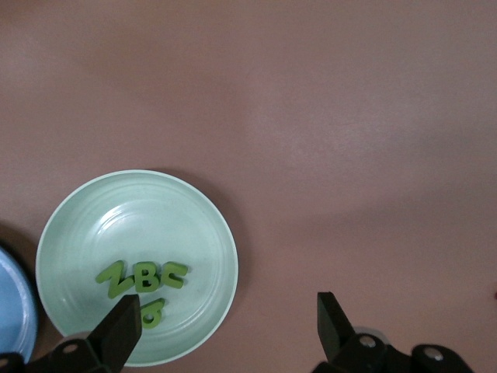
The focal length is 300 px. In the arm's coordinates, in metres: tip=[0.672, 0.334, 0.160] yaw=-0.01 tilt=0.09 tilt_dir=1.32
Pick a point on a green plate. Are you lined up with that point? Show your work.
Green plate: at (133, 217)
Spot straight below the gripper: (235, 243)
Error right in the picture ≈ -0.107 m
Error up in the picture ≈ 0.025 m
Picture right, in the arm's axes = (cos(yaw), sin(yaw)) = (cos(-0.01), sin(-0.01)) = (1.000, -0.010)
Picture up, in the arm's axes = (-sin(yaw), cos(yaw)) = (0.010, 1.000)
Move = error right × picture right + error up × picture up = -0.107 × (1.000, -0.010) + 0.025 × (0.010, 1.000) = (-0.107, 0.026) m
Goal = tip + move = (0.672, 0.334) + (-0.107, 0.026) = (0.565, 0.360) m
Distance to move = √((-0.107)² + 0.026²) = 0.110 m
Lined up (within 0.02 m)? 0.110 ≥ 0.02, so no
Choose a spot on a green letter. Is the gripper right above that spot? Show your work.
Green letter: at (114, 272)
Spot straight below the gripper: (235, 243)
Error right in the picture ≈ -0.127 m
Error up in the picture ≈ -0.031 m
Picture right, in the arm's axes = (cos(yaw), sin(yaw)) = (cos(-0.01), sin(-0.01)) = (1.000, -0.010)
Picture up, in the arm's axes = (-sin(yaw), cos(yaw)) = (0.010, 1.000)
Move = error right × picture right + error up × picture up = -0.127 × (1.000, -0.010) + (-0.031) × (0.010, 1.000) = (-0.127, -0.030) m
Goal = tip + move = (0.672, 0.334) + (-0.127, -0.030) = (0.545, 0.304) m
Distance to move = √((-0.127)² + (-0.030)²) = 0.130 m
Lined up (within 0.02 m)? 0.130 ≥ 0.02, so no
